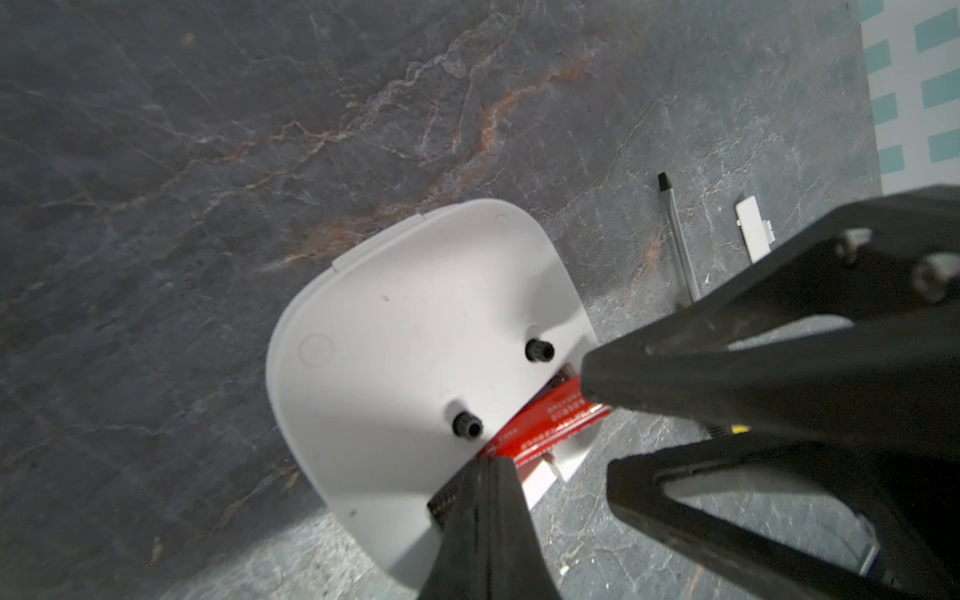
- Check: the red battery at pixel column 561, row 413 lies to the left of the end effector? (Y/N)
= N
